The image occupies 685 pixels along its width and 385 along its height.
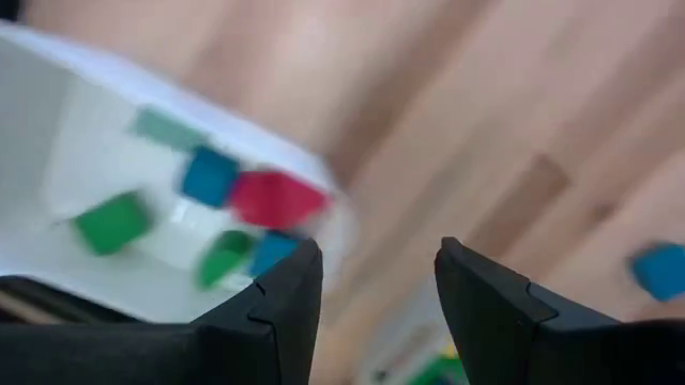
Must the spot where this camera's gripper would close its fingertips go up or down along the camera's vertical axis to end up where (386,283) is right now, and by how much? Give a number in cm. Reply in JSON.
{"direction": "down", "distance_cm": 5.1}

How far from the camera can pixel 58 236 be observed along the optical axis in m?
0.230

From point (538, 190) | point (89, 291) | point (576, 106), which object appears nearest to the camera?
point (89, 291)

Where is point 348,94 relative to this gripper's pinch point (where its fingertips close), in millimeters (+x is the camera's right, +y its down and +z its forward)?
(-8, -86, 117)

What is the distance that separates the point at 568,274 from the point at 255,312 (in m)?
0.297

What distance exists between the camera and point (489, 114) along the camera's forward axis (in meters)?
0.234

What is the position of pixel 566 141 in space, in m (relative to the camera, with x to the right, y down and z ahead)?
(0.156, -0.039, 0.242)

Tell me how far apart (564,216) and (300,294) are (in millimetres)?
258

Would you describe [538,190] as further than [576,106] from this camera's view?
Yes

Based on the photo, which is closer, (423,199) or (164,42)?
(164,42)

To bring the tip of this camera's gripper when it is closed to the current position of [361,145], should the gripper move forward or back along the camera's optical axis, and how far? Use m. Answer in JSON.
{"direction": "forward", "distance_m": 0.129}

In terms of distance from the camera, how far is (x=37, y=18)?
0.205 m

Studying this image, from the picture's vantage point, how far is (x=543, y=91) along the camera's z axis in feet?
0.755

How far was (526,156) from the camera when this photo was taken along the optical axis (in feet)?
0.804

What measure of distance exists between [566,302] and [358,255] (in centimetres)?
20.6

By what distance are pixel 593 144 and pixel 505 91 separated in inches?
3.10

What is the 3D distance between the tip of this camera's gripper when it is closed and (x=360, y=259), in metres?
0.162

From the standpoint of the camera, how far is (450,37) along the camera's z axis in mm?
217

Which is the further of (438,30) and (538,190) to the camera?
(538,190)

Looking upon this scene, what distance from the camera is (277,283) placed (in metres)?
0.074

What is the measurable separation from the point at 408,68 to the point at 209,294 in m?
0.209

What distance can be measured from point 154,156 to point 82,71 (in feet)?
0.308

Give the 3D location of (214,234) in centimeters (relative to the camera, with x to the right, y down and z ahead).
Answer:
(-9.7, 2.8, 25.6)

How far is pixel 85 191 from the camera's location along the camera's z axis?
0.792ft

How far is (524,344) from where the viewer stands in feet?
0.197

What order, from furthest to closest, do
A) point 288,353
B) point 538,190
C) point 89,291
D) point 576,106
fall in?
point 538,190 > point 576,106 > point 89,291 > point 288,353

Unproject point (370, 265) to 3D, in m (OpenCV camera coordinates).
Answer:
(0.020, 0.054, 0.271)
